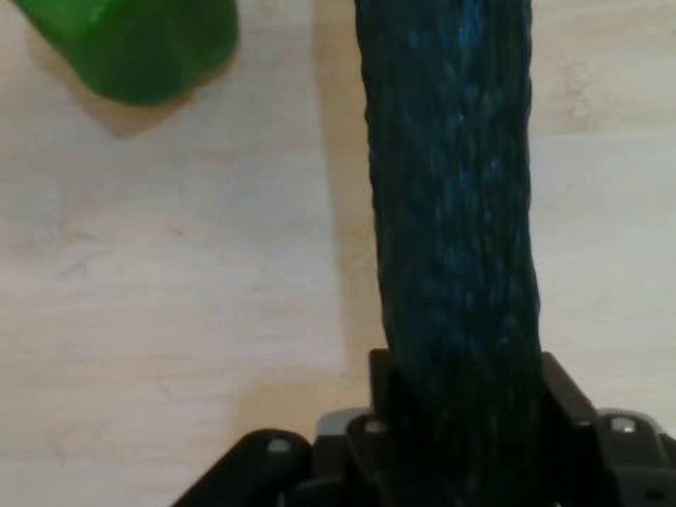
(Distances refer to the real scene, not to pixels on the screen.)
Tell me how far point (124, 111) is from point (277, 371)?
0.11 meters

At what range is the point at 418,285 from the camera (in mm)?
147

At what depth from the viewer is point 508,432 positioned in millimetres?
150

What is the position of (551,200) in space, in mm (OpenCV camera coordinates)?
(70, -17, 282)

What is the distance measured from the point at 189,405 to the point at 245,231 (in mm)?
62

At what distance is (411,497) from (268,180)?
0.635 feet

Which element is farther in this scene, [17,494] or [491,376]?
[17,494]

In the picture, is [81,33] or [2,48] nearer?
[81,33]

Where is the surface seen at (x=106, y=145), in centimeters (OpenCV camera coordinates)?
(-8.2, -3.9, 30.3)

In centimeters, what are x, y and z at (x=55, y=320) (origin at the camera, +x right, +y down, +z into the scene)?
(-9.8, 2.3, 29.5)

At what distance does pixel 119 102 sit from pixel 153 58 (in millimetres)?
31

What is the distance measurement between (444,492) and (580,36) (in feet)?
0.70

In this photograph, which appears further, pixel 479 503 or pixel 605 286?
pixel 605 286

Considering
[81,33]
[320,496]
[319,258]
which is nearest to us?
[320,496]

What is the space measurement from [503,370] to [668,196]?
0.511ft

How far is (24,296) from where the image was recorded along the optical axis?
298mm

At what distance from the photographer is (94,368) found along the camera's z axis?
11.49 inches

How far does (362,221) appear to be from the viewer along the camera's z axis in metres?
0.29

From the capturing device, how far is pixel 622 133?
283mm

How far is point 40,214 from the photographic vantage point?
302mm

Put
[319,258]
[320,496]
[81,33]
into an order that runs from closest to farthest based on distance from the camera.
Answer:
[320,496], [81,33], [319,258]

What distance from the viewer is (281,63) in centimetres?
30.0

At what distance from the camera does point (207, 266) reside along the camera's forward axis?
0.29 meters
